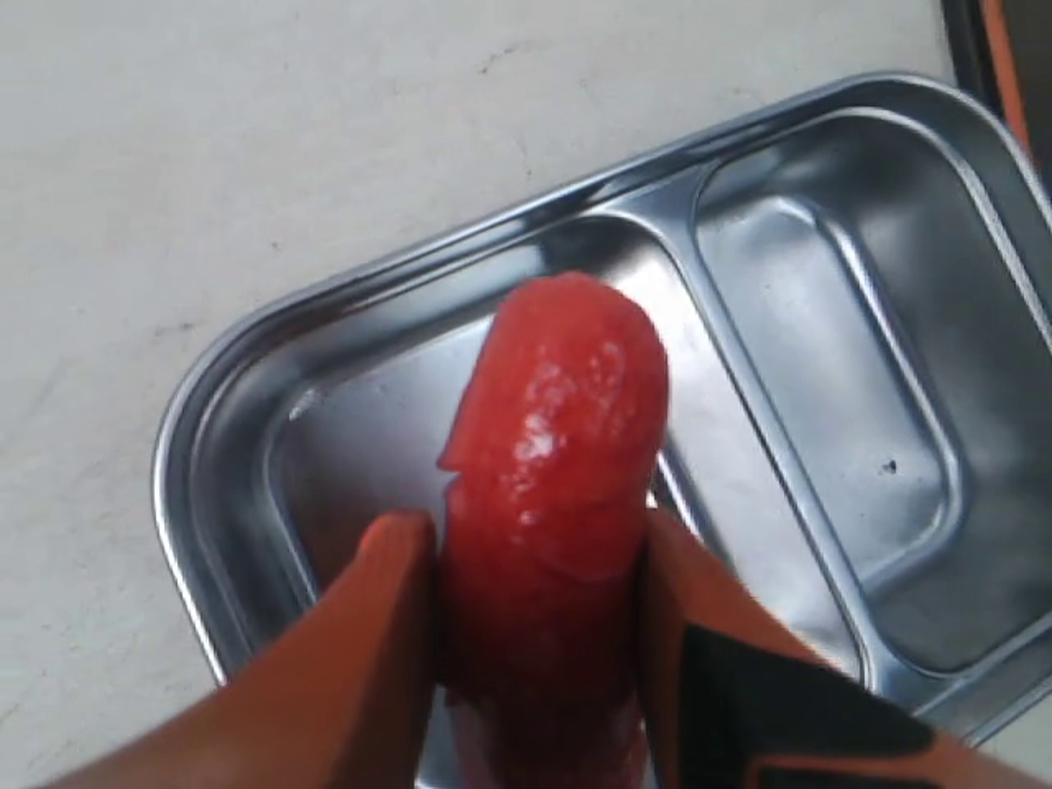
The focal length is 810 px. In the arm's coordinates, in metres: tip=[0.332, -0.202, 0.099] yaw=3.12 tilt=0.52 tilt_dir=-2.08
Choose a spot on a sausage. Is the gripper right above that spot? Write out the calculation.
Sausage: pixel (558, 395)
Where the gripper would land: (431, 509)
Offset right in the picture ≈ -0.006 m, ignoring height (the point only appears right of the landing spot because of the viewpoint)
Offset up in the picture ≈ 0.025 m
Picture right, in the arm's axes = (cos(yaw), sin(yaw)) = (cos(3.12), sin(3.12)) = (-1.000, 0.022)
Picture up, in the arm's axes = (-sin(yaw), cos(yaw)) = (-0.022, -1.000)
Move = offset right × picture right + offset up × picture up = -0.006 × (-1.000, 0.022) + 0.025 × (-0.022, -1.000) = (0.005, -0.025) m
Goal = tip + move = (0.332, -0.202) + (0.005, -0.025) = (0.337, -0.227) m
Distance to move = √(0.005² + (-0.025)²) = 0.025 m
Lined up (within 0.02 m)? 0.025 ≥ 0.02, so no
